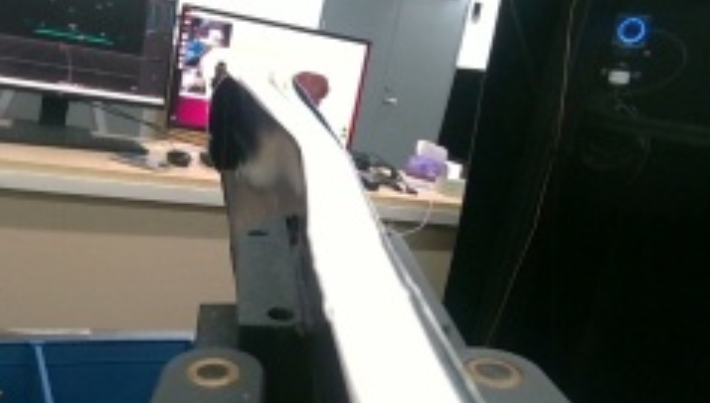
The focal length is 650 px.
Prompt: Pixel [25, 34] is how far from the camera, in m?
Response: 1.64 metres from the camera.

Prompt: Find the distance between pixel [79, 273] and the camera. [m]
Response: 1.45 metres.

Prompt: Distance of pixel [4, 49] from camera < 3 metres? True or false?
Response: True.

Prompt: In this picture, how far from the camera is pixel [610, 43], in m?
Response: Roughly 1.66 metres from the viewpoint.

